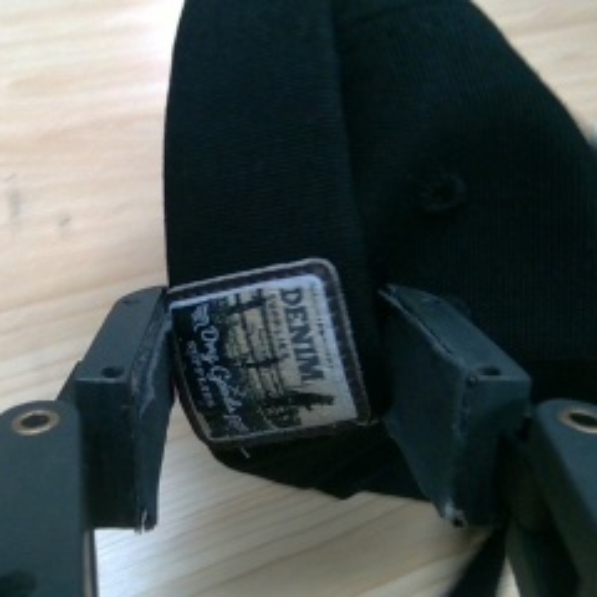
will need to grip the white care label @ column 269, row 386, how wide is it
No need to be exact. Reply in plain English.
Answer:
Maybe 3 centimetres.
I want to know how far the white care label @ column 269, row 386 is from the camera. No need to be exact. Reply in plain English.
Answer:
I'd estimate 10 centimetres.
